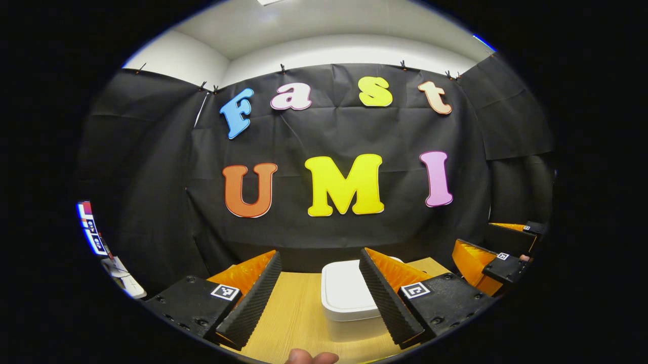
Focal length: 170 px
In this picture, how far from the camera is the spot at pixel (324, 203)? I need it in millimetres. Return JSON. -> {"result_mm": 692}
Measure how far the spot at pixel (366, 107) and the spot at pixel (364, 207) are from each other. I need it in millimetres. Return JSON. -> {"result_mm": 555}
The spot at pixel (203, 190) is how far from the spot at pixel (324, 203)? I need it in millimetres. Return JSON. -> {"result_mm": 634}
